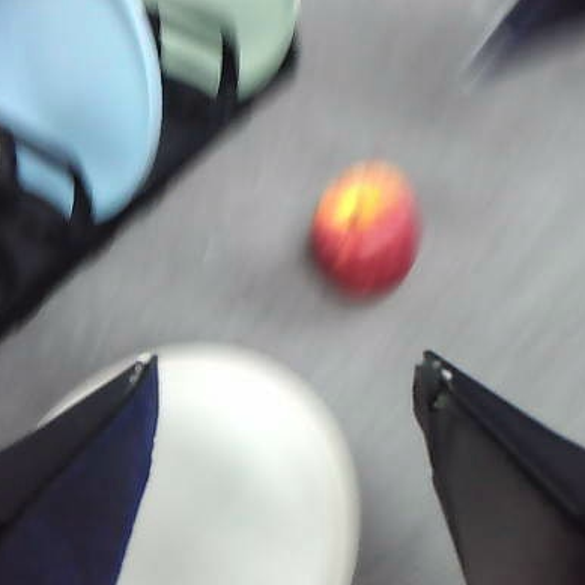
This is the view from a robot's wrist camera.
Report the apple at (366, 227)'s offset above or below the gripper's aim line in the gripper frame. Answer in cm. down 7.0 cm
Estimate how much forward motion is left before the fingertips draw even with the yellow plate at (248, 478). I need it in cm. 21.1 cm
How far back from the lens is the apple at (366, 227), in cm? 42.4 cm
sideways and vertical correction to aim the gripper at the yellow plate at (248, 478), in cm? left 2.4 cm, then down 20.0 cm
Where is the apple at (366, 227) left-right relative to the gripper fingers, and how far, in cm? right 4.8 cm
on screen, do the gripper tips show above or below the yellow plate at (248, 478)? above
